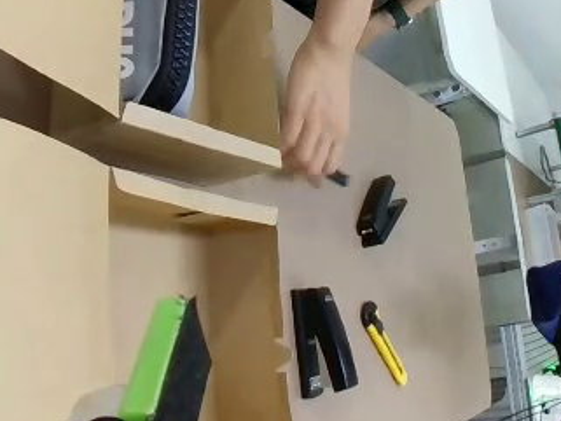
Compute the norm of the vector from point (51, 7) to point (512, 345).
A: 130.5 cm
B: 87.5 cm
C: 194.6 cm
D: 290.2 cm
C: 194.6 cm
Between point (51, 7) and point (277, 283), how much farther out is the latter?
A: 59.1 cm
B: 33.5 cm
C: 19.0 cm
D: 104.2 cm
C: 19.0 cm
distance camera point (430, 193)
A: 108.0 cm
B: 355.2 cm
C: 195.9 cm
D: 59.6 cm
A: 108.0 cm
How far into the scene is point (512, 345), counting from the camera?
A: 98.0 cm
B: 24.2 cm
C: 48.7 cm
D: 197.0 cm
D: 197.0 cm
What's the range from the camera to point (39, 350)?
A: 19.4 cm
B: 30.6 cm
B: 30.6 cm
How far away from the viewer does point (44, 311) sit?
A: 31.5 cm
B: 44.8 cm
A: 31.5 cm
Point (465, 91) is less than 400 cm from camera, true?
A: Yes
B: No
A: Yes
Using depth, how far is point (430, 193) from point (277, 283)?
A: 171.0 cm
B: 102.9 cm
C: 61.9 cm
C: 61.9 cm
